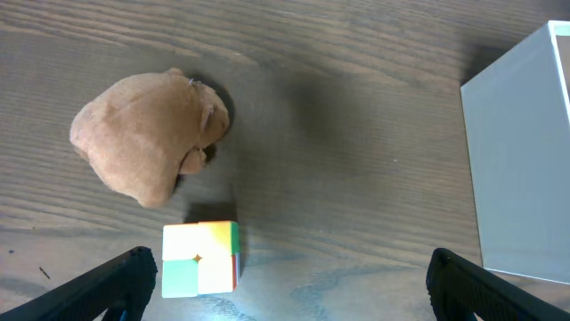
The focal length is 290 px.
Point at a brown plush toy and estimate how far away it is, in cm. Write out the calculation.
Position in the image: (143, 129)
Edges: (100, 178), (200, 83)
Size in the image = √((200 − 100)² + (178 − 83)²) = 138 px
Physical size ≈ 9.8 cm
Depth = focal length × physical size ÷ size in the image = 290 × 9.8 ÷ 138 = 20.6 cm
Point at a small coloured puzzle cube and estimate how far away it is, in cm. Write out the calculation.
Position in the image: (200, 244)
Edges: (200, 222), (200, 293)
Size in the image = 293 − 222 = 71 px
Physical size ≈ 4.8 cm
Depth = focal length × physical size ÷ size in the image = 290 × 4.8 ÷ 71 = 19.6 cm
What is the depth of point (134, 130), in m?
0.191
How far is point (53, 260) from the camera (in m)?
0.244
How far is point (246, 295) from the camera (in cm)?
24.7
